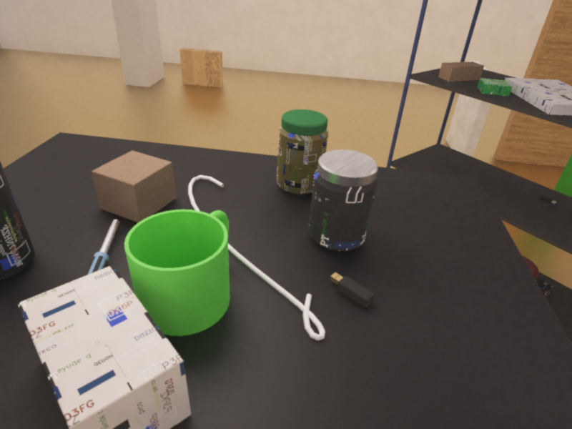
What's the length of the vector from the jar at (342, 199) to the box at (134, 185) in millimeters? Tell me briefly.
About 240 mm, straight-line.

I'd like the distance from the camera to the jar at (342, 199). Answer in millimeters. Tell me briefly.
About 423 mm.

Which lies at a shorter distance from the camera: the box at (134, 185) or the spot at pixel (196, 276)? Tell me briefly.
The spot at pixel (196, 276) is closer.

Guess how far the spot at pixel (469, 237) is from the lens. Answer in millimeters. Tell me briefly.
That's 507 mm.

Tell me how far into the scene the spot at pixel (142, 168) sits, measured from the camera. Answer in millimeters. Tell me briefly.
Estimated at 494 mm.

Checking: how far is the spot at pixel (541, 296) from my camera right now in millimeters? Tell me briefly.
The spot at pixel (541, 296) sits about 424 mm away.

